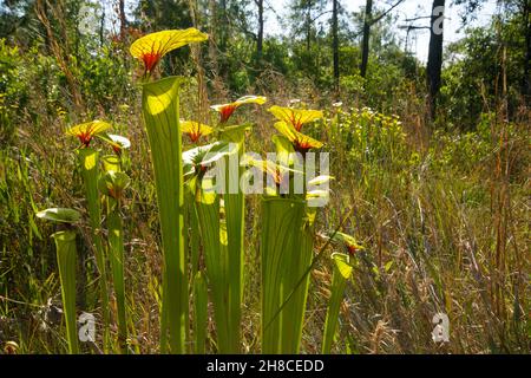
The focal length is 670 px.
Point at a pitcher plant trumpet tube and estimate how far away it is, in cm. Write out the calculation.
Position in the image: (66, 268)
Endpoints: (60, 208), (74, 353)
Size in the image = sqrt((74 - 60)^2 + (353 - 208)^2) = 146 px
True size: about 36.0 cm
Distance = focal length * true size / size in the image = 670 * 36.0 / 146 = 165.2 cm
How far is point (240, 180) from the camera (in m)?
1.50
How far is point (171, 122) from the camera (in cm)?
141.6
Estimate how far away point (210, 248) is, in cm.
153.8
